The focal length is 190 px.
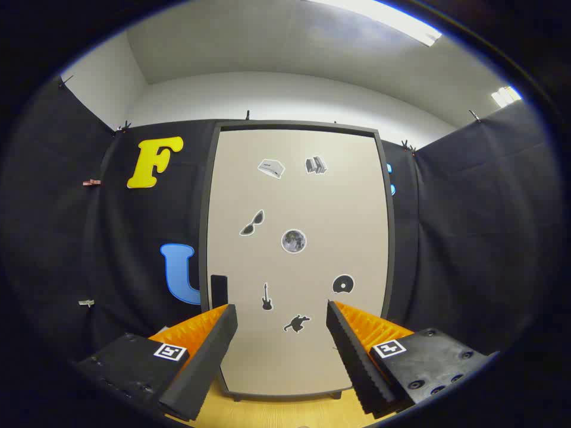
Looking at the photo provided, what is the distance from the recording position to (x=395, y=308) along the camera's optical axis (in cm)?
84.3

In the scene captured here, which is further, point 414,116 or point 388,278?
point 414,116

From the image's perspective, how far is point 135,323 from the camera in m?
0.587

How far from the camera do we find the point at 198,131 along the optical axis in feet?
2.767

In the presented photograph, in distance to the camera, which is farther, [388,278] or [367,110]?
[367,110]

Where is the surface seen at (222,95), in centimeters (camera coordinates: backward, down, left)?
(-105.3, -94.3, 42.2)

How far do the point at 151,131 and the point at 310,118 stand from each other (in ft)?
3.192

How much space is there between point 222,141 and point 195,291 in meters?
0.670

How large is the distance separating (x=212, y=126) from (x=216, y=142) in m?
0.636

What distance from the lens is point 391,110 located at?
126.0 cm

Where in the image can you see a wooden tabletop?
(276, 413)

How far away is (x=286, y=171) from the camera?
36.1 centimetres

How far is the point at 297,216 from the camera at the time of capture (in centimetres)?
34.3

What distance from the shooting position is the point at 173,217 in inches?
29.23

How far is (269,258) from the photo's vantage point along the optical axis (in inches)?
12.83

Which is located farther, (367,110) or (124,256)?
(367,110)

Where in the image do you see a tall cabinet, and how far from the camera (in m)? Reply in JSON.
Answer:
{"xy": [300, 195], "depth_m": 0.352}

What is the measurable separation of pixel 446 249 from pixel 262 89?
1662mm

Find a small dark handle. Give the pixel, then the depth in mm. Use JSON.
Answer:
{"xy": [218, 290], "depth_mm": 308}

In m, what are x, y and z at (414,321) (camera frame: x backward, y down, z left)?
(-0.775, 0.709, -0.765)
